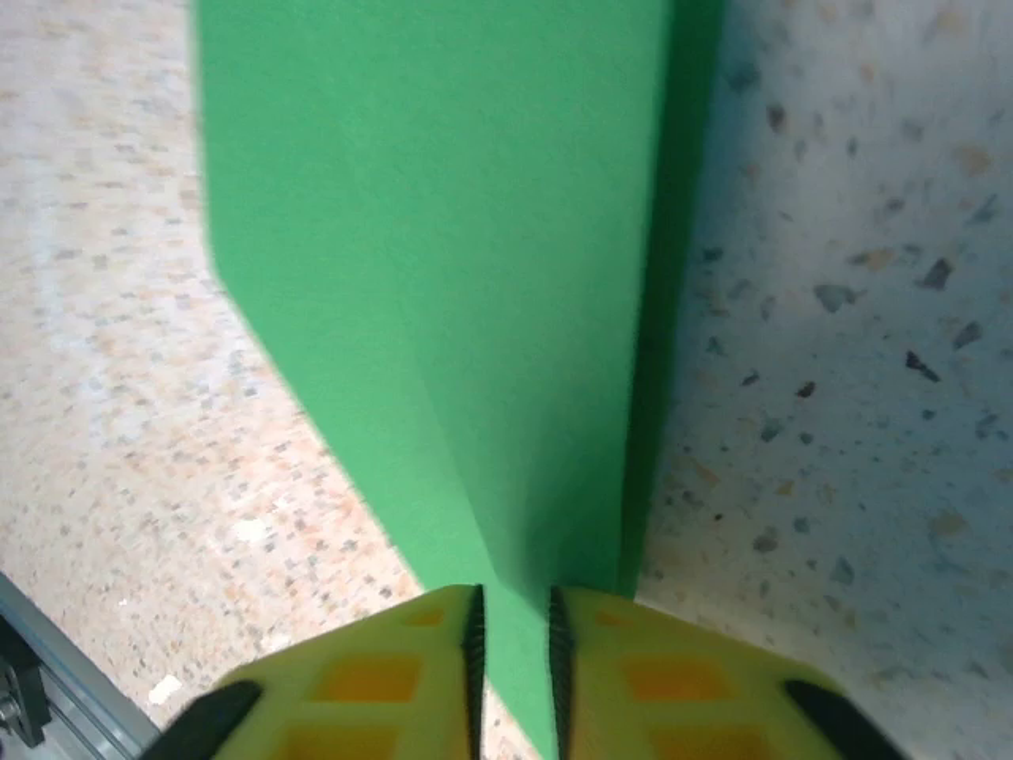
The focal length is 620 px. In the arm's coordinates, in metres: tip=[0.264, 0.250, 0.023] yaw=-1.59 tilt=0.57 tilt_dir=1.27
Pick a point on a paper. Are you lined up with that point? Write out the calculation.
Paper: pixel (461, 285)
Spot straight below the gripper: (557, 573)
Offset right in the picture ≈ -0.017 m
Offset up in the picture ≈ 0.047 m
Picture right, in the arm's axes = (cos(yaw), sin(yaw)) = (cos(-1.59), sin(-1.59)) = (-0.019, -1.000)
Picture up, in the arm's axes = (-sin(yaw), cos(yaw)) = (1.000, -0.019)
Move = offset right * picture right + offset up * picture up = -0.017 * (-0.019, -1.000) + 0.047 * (1.000, -0.019) = (0.047, 0.016) m
New position = tip + move = (0.264, 0.250) + (0.047, 0.016) = (0.311, 0.266) m
Distance to move = sqrt(0.047^2 + 0.016^2) = 0.050 m
Lined up (within 0.02 m)? 0.050 >= 0.02, so no
